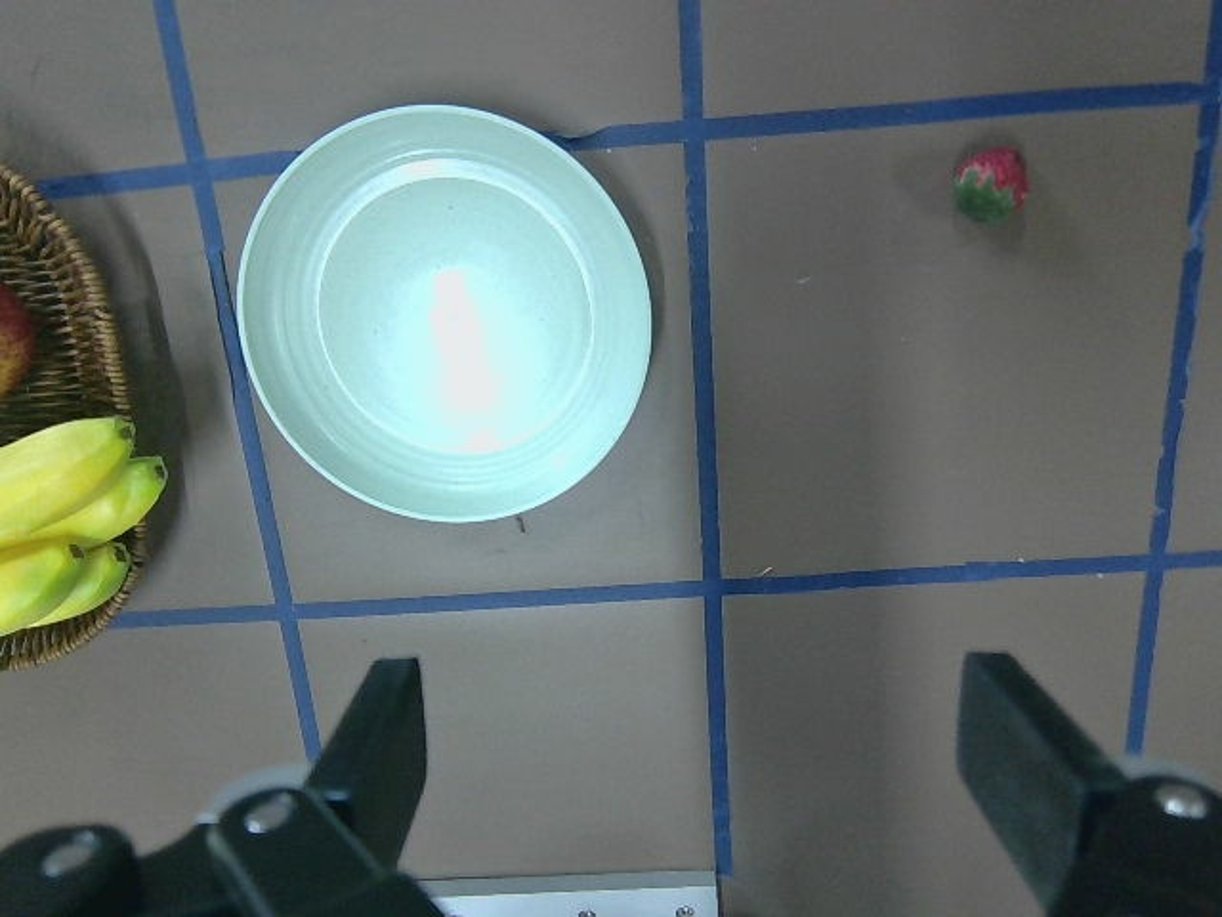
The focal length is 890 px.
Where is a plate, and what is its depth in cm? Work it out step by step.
Position in the image: (443, 291)
Endpoints: (237, 313), (650, 313)
Size in the image = 650 - 237 = 413 px
Actual size ≈ 19.6 cm
Depth = focal length * actual size / size in the image = 890 * 19.6 / 413 = 42.2 cm
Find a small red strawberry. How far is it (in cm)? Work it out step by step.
Position in the image: (990, 180)
Endpoints: (984, 152), (997, 221)
Size in the image = sqrt((997 - 984)^2 + (221 - 152)^2) = 70 px
Actual size ≈ 3.1 cm
Depth = focal length * actual size / size in the image = 890 * 3.1 / 70 = 39.4 cm
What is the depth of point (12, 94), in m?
0.419
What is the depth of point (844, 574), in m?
0.485
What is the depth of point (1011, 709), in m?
0.124
